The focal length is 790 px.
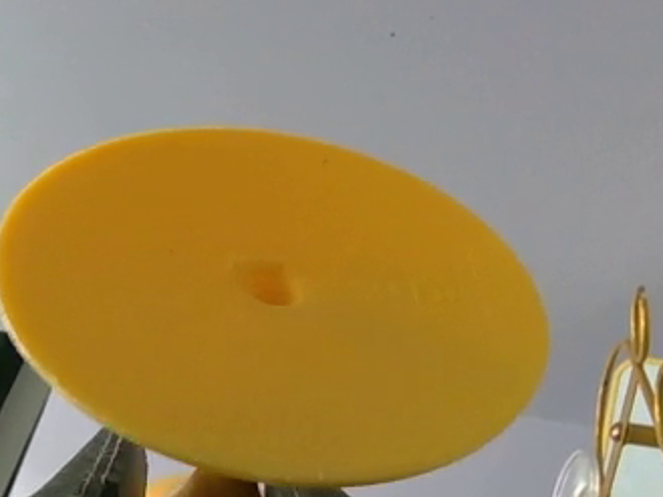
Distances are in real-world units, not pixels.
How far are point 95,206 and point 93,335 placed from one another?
0.025 meters

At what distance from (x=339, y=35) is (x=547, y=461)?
0.625m

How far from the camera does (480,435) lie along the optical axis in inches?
3.73

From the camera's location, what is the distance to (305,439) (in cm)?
9.1

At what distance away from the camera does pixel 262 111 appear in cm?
67.1

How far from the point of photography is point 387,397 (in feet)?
0.323

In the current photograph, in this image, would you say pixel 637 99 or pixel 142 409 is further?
pixel 637 99

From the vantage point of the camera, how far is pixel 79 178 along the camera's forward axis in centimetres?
11.6

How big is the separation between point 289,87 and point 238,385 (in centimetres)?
56.9

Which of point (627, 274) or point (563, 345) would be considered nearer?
point (627, 274)

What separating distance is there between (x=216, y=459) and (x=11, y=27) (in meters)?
0.638

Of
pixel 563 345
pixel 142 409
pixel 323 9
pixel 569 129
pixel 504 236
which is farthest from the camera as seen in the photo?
pixel 563 345

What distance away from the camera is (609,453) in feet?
1.297

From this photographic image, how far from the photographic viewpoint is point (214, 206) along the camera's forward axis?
0.394ft

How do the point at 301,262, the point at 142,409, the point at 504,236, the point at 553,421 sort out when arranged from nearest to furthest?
the point at 142,409 → the point at 301,262 → the point at 504,236 → the point at 553,421

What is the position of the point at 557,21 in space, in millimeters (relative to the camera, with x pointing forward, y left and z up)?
(572, -149, 150)

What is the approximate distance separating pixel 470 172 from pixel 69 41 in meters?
0.347

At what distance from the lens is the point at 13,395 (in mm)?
3098

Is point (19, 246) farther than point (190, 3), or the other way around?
point (190, 3)

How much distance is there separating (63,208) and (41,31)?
0.588m

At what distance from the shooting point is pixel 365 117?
2.167ft

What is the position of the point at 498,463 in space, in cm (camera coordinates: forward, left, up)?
(98.5, -20.6, -26.8)

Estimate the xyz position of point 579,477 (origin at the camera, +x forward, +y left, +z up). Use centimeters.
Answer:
(42.0, -12.9, -12.1)
